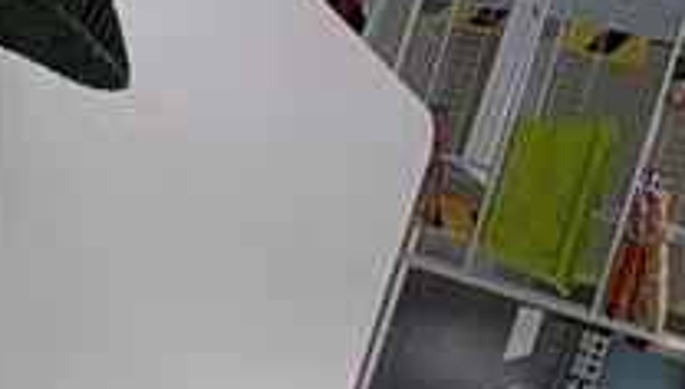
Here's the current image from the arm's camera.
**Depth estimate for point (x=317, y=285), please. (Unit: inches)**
Roughly 18.0 in.

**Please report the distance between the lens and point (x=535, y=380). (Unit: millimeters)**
I'd estimate 8421 mm.

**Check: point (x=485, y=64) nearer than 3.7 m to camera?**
yes

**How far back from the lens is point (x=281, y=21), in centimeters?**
About 34.6 cm from the camera.

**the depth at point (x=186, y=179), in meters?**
Its depth is about 0.314 m.

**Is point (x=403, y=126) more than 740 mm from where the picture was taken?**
no

